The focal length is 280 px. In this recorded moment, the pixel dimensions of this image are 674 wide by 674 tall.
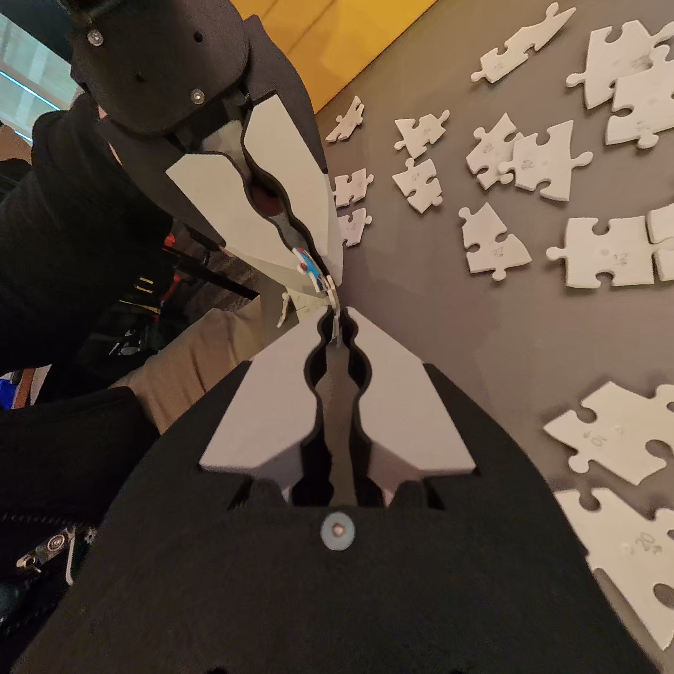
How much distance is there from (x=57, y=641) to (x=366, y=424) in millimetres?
62

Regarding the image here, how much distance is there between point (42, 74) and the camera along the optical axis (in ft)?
9.757

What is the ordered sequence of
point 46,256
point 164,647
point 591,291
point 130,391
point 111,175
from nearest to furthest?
point 164,647 → point 591,291 → point 111,175 → point 46,256 → point 130,391

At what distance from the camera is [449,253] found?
0.155 meters

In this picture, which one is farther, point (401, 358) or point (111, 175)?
point (111, 175)

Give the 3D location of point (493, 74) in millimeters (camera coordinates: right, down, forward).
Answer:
(91, -152, 164)

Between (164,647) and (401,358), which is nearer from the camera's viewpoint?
(164,647)

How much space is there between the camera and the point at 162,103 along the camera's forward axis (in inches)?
4.81

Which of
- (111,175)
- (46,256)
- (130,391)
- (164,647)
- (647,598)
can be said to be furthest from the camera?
(130,391)

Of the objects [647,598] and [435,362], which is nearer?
[647,598]

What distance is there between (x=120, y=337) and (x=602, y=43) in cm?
166.6

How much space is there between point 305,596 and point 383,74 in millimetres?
315

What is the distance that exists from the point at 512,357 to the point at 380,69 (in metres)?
0.257

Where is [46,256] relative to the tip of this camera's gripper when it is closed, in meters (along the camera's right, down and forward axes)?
(-0.241, -0.052, 0.081)

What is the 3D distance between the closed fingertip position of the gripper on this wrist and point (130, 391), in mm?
306

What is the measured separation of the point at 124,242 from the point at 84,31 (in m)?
0.159

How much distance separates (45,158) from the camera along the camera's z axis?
196mm

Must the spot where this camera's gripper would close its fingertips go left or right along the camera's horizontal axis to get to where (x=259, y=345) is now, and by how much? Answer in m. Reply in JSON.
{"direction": "left", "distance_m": 0.088}

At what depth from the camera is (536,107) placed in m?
0.147

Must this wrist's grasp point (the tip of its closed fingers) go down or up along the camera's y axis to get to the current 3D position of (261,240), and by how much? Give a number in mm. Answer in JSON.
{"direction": "up", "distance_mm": 32}

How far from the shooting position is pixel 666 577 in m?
0.084

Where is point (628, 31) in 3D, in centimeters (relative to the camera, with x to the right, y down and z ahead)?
(13.0, -13.7, 12.6)

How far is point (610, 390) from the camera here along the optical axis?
102mm

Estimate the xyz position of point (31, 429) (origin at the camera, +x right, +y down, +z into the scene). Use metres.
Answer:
(-0.245, 0.074, 0.226)

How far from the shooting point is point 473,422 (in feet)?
0.246

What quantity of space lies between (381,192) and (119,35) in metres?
0.147

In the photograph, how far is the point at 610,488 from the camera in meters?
0.097
